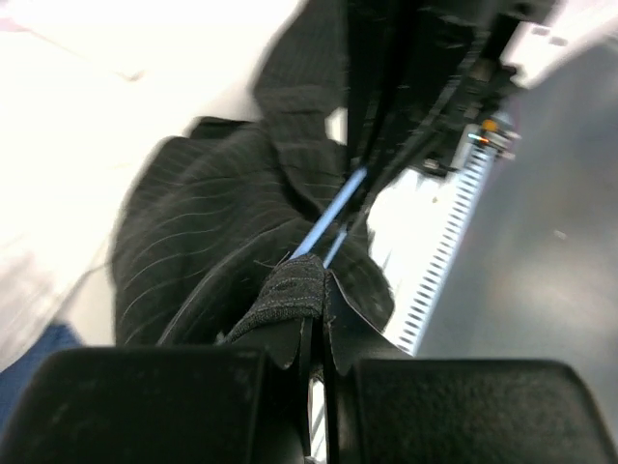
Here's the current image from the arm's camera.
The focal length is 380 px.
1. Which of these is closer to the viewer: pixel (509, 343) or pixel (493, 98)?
pixel (493, 98)
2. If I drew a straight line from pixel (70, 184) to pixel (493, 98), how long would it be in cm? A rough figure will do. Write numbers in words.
fifty-one centimetres
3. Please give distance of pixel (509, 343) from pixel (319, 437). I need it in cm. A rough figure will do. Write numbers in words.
twenty-nine centimetres
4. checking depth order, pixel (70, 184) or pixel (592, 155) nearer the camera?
pixel (70, 184)
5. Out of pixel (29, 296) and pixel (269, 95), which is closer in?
pixel (29, 296)
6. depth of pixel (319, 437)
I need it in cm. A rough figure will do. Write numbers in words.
forty-seven centimetres
